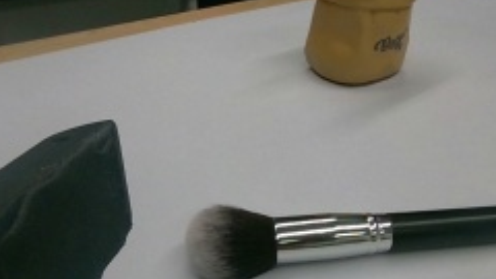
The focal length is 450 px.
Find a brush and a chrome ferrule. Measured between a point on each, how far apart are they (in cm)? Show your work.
Brush: pixel (242, 242), depth ≈ 17.9 cm
Chrome ferrule: pixel (325, 236), depth ≈ 18.9 cm
Gap across the image ≈ 3.3 cm
Depth gap = 18.9 - 17.9 = 1.0 cm
Distance = √(gap across the image² + depth gap²) = √(3.3² + 1.0²) = 3.4 cm
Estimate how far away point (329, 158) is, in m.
0.268
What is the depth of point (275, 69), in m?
0.378
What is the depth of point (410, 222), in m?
0.200
